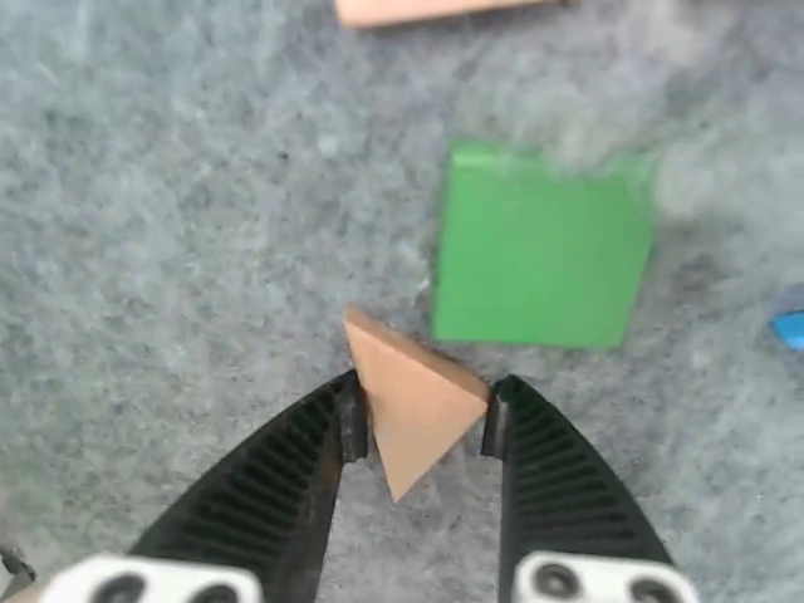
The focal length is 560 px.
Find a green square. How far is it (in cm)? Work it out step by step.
Location: (545, 245)
Endpoints: (441, 239), (646, 258)
Span in pixels = sqrt((646 - 441)**2 + (258 - 239)**2) = 206 px
Real span ~ 3.6 cm
Depth = focal length * real span / span in pixels = 560 * 3.6 / 206 = 9.8 cm
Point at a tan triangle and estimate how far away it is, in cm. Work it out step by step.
Location: (425, 398)
Endpoints: (370, 405), (475, 375)
Span in pixels = sqrt((475 - 370)**2 + (405 - 375)**2) = 109 px
Real span ~ 2.2 cm
Depth = focal length * real span / span in pixels = 560 * 2.2 / 109 = 11.3 cm
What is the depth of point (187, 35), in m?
0.09
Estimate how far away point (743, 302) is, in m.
0.11
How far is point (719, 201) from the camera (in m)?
0.10
